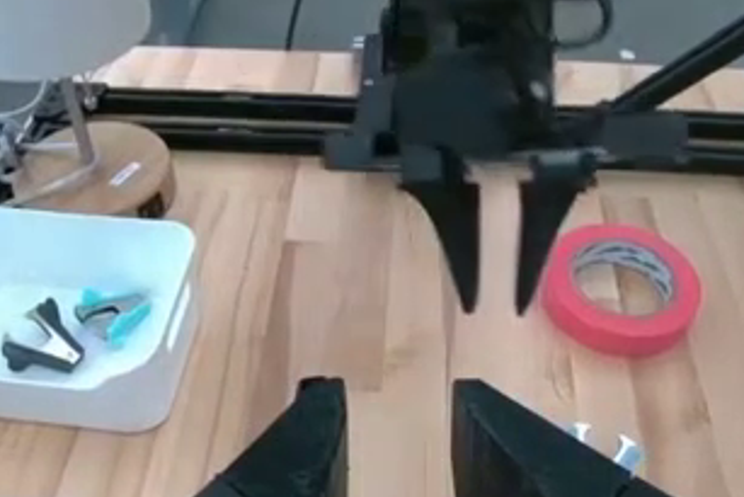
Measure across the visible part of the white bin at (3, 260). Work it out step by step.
True size ≈ 15.6 cm
Edge pixels: (27, 421), (44, 211)
Apparent size = √((44 - 27)² + (421 - 211)²) = 211 px
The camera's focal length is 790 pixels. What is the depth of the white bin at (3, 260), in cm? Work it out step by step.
Depth = focal length · true size / apparent size = 790 · 15.6 / 211 = 58.4 cm
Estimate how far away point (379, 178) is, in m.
0.736
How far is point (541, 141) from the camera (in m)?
0.354
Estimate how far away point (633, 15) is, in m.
2.558
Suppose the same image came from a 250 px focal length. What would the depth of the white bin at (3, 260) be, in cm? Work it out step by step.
Depth = focal length · true size / apparent size = 250 · 15.6 / 211 = 18.5 cm
